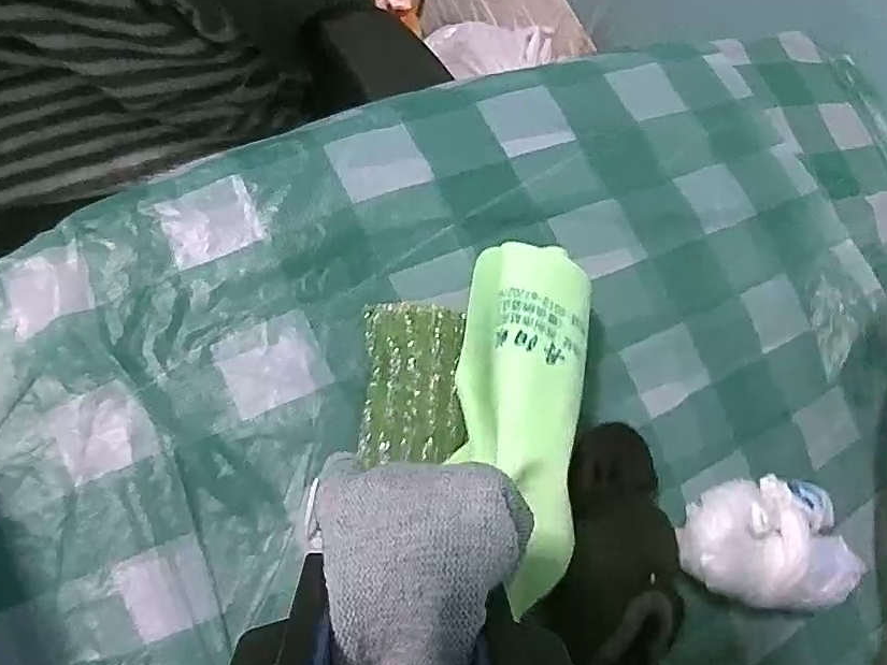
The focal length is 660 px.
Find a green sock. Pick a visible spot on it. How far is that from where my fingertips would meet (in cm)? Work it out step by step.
Where the fingertips would meet: at (394, 574), depth ≈ 13.1 cm
Green sock: at (527, 316), depth ≈ 20.8 cm
Ahead = object depth - fingertip depth = 20.8 - 13.1 = 7.7 cm
Right of the fingertips ≈ 4.3 cm
Down from the fingertips ≈ -6.3 cm
Total distance = √(ahead² + right² + down²) = √(7.7² + 4.3² + (-6.3)²) = 10.8 cm
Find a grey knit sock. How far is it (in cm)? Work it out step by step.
Position in the image: (419, 544)
Edges: (328, 595), (507, 578)
Apparent size = √((507 - 328)² + (595 - 578)²) = 180 px
Physical size ≈ 2.9 cm
Distance = focal length · physical size / apparent size = 660 · 2.9 / 180 = 10.6 cm
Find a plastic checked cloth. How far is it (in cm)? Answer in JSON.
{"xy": [127, 403], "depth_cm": 21.9}
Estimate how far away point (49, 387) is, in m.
0.22
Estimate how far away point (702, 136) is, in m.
0.27
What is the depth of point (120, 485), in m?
0.21
